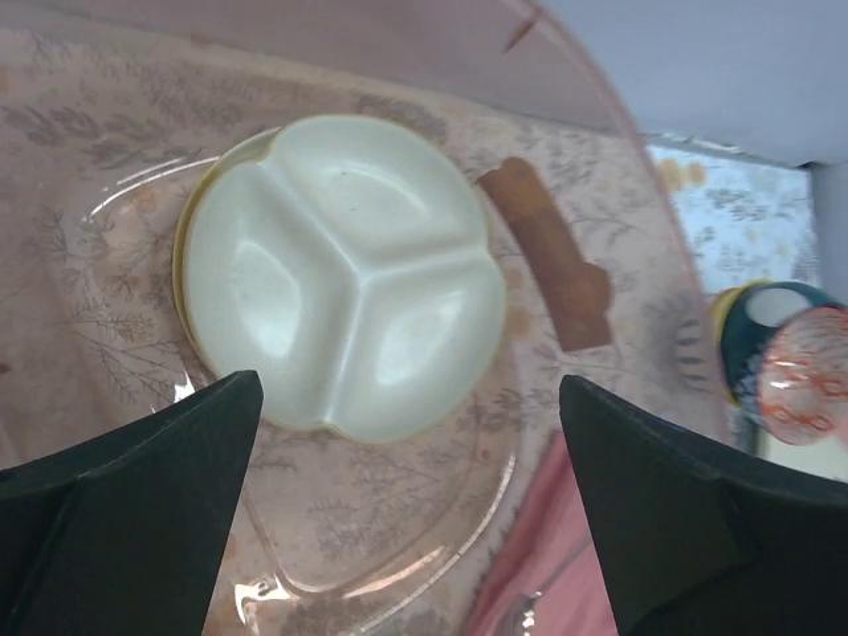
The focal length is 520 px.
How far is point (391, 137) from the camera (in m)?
0.346
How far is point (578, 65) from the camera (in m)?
0.280
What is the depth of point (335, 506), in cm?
35.6
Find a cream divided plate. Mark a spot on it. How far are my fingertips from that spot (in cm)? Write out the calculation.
Where the fingertips would meet: pixel (408, 385), depth ≈ 14.9 cm
Cream divided plate: pixel (342, 277), depth ≈ 32.5 cm
Ahead = object depth - fingertip depth = 32.5 - 14.9 = 17.6 cm
Right of the fingertips ≈ -4.3 cm
Down from the fingertips ≈ -4.6 cm
Straight-line distance = √(ahead² + right² + down²) = √(17.6² + (-4.3)² + (-4.6)²) = 18.7 cm
